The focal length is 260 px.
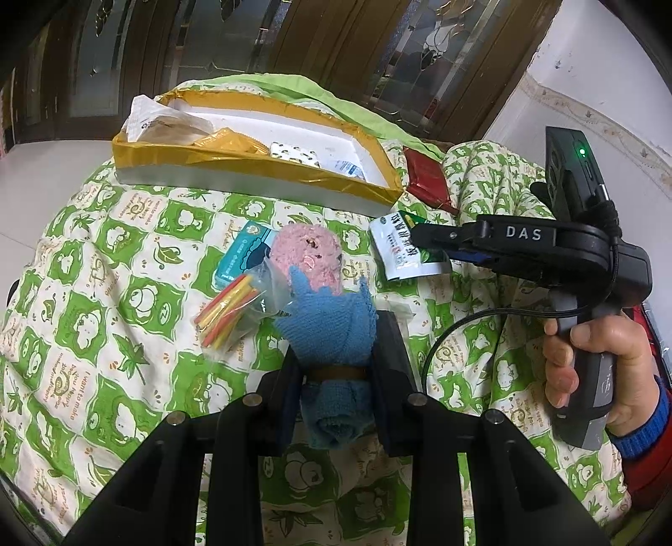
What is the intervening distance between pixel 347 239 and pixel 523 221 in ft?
0.524

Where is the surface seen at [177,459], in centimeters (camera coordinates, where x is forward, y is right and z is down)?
(4.8, -4.3, 4.8)

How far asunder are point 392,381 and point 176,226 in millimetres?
185

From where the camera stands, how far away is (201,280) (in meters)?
0.156

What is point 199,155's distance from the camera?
17.1cm

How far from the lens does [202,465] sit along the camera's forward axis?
0.061m

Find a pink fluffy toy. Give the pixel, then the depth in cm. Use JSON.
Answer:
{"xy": [306, 256], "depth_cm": 14.3}

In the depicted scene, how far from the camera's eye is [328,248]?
15.3 centimetres

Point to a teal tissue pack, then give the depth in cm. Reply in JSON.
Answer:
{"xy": [243, 256], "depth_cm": 15.8}

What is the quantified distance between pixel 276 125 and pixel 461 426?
39.8 centimetres

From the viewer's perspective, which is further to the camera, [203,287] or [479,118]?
[479,118]

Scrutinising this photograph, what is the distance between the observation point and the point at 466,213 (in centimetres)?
31.3

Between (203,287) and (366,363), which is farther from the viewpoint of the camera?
(203,287)

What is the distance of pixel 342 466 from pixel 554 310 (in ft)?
0.538

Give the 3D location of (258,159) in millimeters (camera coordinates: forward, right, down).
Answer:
(190, -63, -102)

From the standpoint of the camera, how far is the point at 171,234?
166mm

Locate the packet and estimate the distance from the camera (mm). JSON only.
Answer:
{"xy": [399, 248], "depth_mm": 206}

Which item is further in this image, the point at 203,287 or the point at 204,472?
the point at 203,287

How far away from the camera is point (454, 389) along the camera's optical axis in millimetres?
181

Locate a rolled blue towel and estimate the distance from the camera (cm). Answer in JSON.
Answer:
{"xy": [331, 328], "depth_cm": 10.3}

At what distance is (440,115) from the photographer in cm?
91.4
